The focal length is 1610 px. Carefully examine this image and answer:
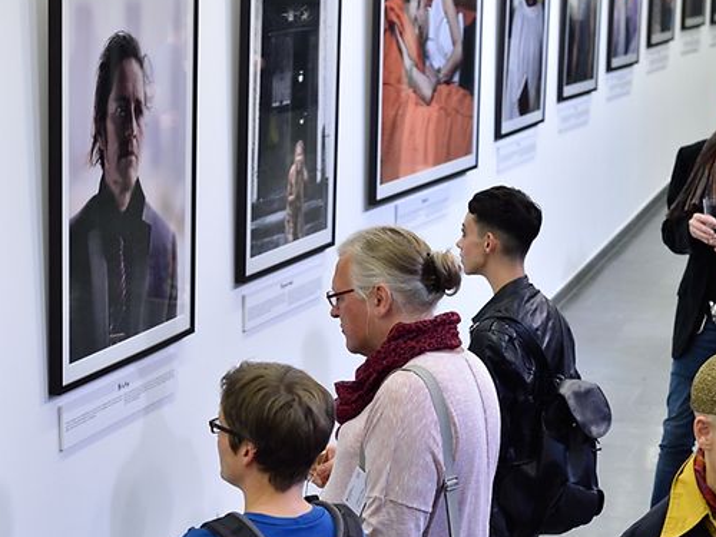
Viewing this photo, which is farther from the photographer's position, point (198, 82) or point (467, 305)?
point (467, 305)

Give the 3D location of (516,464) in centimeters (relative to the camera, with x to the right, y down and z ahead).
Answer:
(47, 58, 475)

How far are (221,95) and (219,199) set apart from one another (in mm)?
381

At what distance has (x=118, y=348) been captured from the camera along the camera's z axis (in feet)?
16.8

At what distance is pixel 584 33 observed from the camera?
12.4 meters

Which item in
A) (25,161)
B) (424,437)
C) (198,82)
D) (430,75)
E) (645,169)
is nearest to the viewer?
(424,437)

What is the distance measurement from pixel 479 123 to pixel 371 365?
18.8 feet

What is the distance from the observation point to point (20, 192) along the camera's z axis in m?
4.54

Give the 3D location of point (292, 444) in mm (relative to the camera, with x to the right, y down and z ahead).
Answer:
(-134, 363, 3299)

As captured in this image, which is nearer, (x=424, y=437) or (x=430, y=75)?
(x=424, y=437)

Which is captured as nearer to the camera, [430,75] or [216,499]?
[216,499]

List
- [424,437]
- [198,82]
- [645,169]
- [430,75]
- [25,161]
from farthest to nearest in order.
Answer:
[645,169] → [430,75] → [198,82] → [25,161] → [424,437]

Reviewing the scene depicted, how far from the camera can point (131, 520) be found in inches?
214

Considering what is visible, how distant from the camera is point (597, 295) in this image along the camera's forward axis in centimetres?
1316

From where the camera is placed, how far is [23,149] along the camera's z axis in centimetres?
454

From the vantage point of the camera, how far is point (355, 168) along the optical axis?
7.40 metres

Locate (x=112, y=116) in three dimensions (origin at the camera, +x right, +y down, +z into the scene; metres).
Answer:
(-0.75, -0.47, 4.94)

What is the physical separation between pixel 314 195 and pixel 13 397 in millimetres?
2378

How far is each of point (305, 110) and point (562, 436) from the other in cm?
228

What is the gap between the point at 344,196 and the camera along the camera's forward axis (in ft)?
23.8

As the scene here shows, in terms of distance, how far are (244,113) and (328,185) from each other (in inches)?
39.6

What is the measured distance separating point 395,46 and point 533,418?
3.34 metres

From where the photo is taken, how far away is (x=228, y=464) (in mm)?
3337
